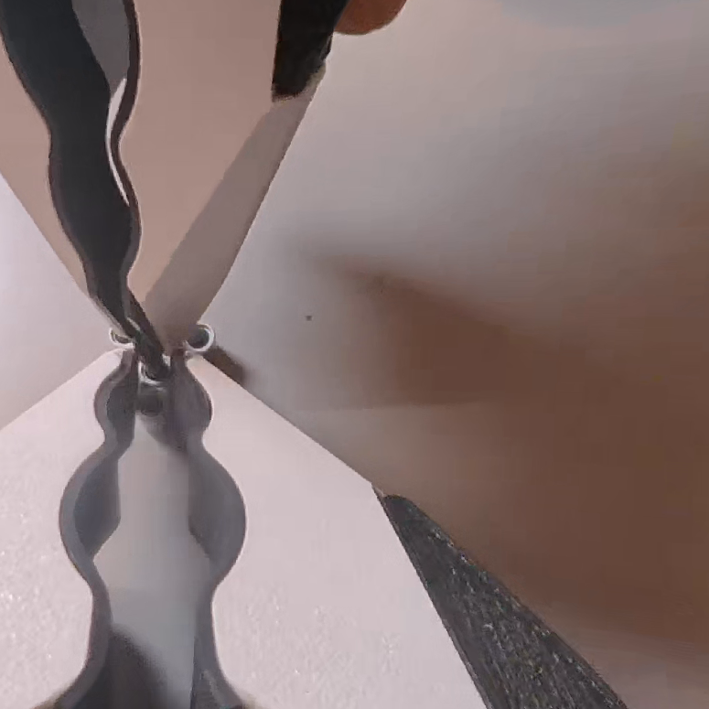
* **which farther the spot at x=607, y=158 or the spot at x=392, y=567:** The spot at x=607, y=158
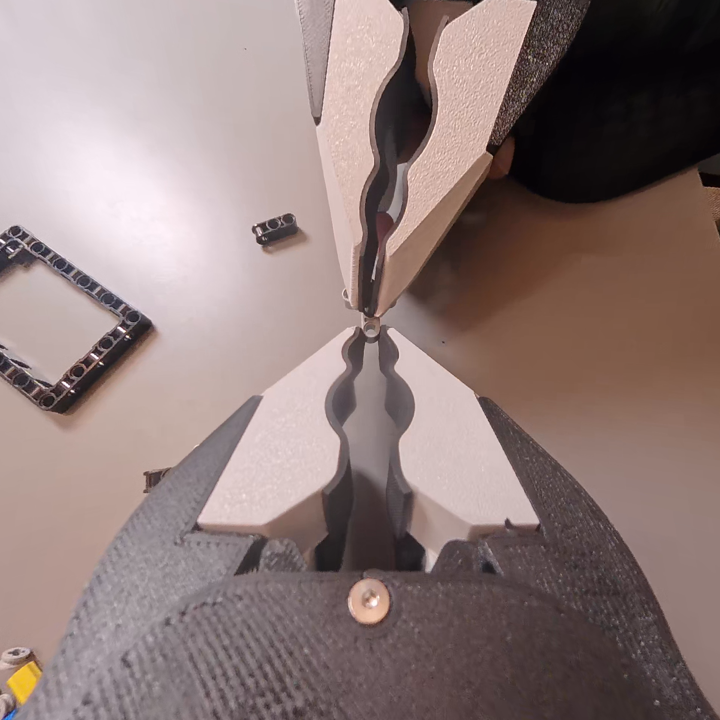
* **which farther the spot at x=58, y=159 or the spot at x=512, y=319:** The spot at x=58, y=159
